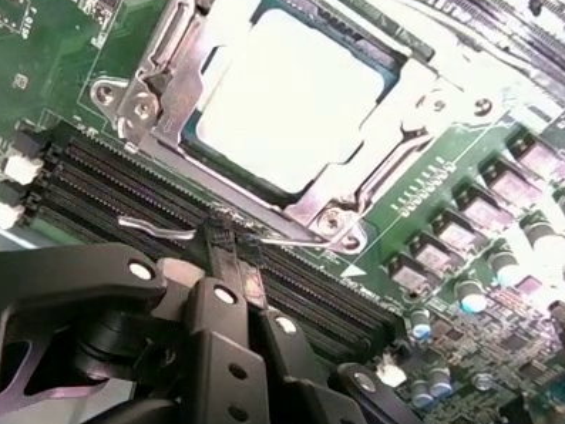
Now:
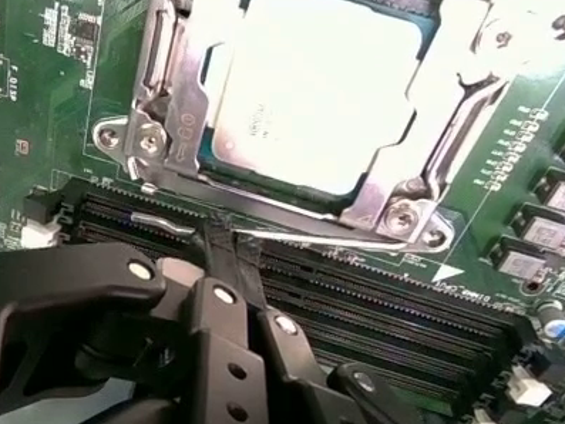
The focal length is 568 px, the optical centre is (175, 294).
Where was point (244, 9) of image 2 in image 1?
[252, 23]
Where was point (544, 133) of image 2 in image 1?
[449, 181]
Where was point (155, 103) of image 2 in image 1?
[156, 77]
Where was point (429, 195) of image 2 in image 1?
[355, 209]
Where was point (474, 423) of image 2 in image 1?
hidden
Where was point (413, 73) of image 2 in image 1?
[369, 112]
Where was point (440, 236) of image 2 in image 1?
[355, 242]
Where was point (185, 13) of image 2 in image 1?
[203, 11]
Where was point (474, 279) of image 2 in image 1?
[372, 281]
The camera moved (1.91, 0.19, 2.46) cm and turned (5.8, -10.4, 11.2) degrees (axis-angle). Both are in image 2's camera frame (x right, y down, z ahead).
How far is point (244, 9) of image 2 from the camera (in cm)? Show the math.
Match in image 1: (252, 23)
Lens distortion: small
Corrected for the turn = (252, 23) rotated by (-5.8, 10.4, -11.2) degrees = (305, 63)
Disparity in x = 305 - 244 = 61 px
Pixels from centre = 305 - 175 = 130 px
Depth = (focal length × move right - pixels from centre × move ahead) / disparity = (568 × 1.91 - 130 × 2.46) / 61 = (1084.88 - 319.8) / 61 = 765.08 / 61 = 12.5 cm
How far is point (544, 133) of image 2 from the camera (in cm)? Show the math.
Match in image 1: (449, 181)
Lens distortion: too large to triangulate
Estimated depth ≈ 13.3 cm
